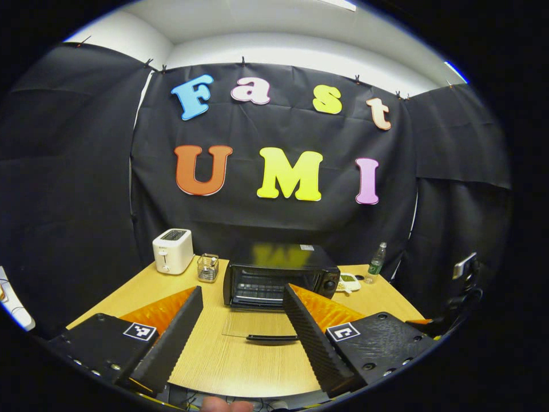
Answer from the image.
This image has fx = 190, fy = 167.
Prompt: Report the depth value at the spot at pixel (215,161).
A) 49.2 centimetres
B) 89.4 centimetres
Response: B

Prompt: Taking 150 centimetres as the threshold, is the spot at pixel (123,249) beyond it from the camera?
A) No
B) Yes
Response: A

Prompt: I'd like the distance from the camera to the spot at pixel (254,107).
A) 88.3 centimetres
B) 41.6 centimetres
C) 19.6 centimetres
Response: A

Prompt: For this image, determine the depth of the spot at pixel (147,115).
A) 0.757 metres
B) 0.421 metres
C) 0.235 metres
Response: A

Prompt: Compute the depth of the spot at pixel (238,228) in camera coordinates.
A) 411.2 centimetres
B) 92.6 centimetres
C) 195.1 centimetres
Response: B

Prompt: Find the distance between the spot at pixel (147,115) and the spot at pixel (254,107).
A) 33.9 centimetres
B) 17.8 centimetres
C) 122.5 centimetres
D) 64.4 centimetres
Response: D

